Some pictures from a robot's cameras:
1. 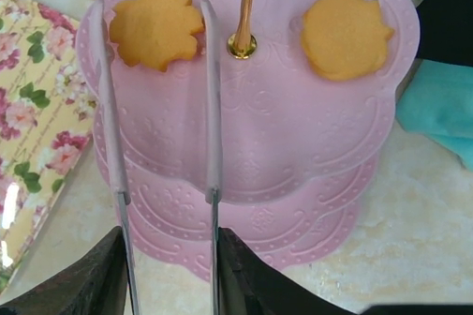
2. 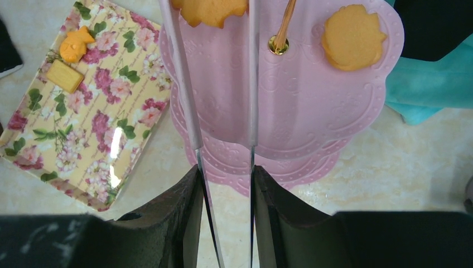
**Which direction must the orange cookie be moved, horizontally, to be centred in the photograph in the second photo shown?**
left

